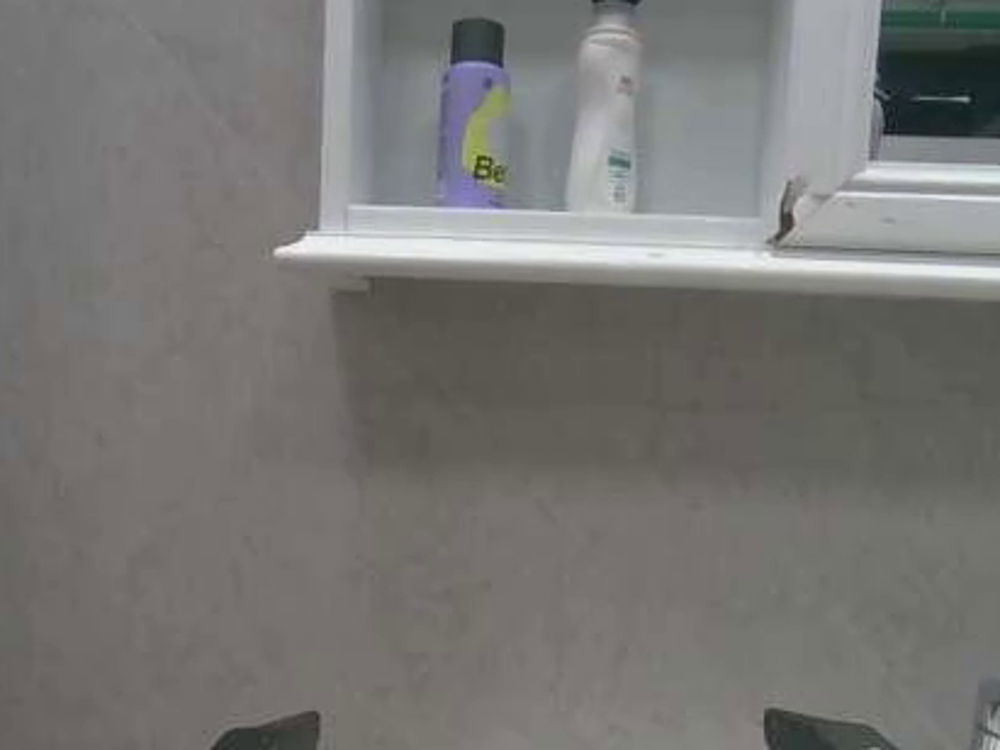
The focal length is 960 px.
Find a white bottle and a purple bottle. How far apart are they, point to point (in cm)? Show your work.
White bottle: pixel (602, 174), depth ≈ 61.0 cm
Purple bottle: pixel (478, 88), depth ≈ 61.4 cm
Difference in the image plane ≈ 9.7 cm
Depth difference = 61.4 − 61.0 = 0.4 cm
Total distance = √(difference in the image plane² + depth difference²) = √(9.7² + 0.4²) = 9.7 cm
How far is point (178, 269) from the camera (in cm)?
70.4
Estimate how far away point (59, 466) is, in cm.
73.1
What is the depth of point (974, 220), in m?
0.552
